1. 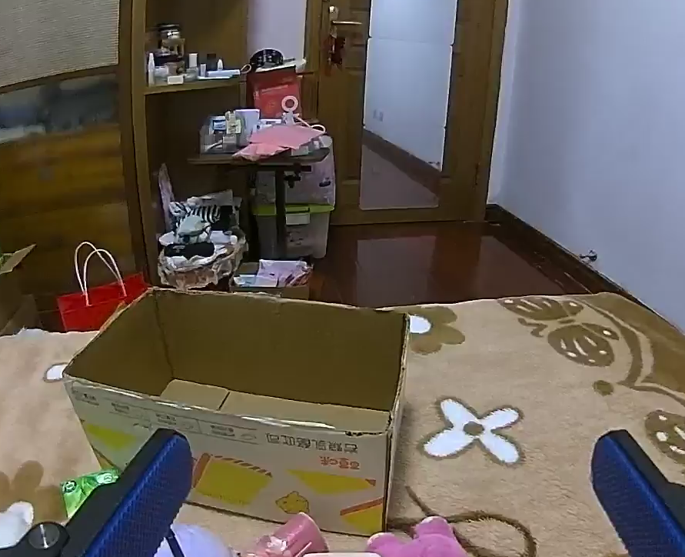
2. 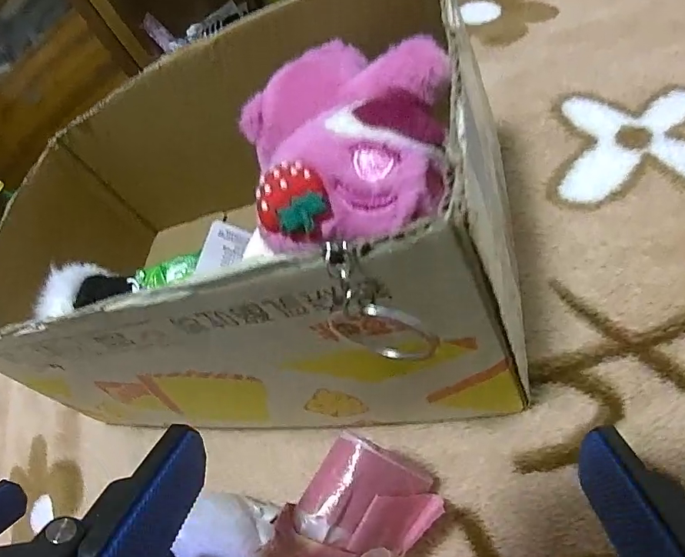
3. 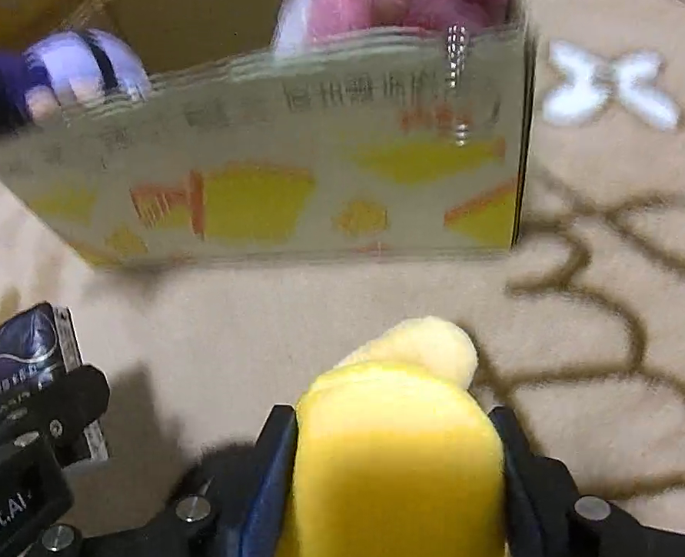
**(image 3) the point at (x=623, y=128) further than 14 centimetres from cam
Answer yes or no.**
yes

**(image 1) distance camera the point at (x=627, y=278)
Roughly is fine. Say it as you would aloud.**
one hundred forty-five centimetres

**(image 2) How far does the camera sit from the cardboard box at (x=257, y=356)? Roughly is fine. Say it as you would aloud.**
thirteen centimetres

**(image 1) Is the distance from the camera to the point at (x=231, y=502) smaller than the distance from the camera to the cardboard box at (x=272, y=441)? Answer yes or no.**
no

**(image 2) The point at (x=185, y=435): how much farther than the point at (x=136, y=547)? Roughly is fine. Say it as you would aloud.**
three centimetres

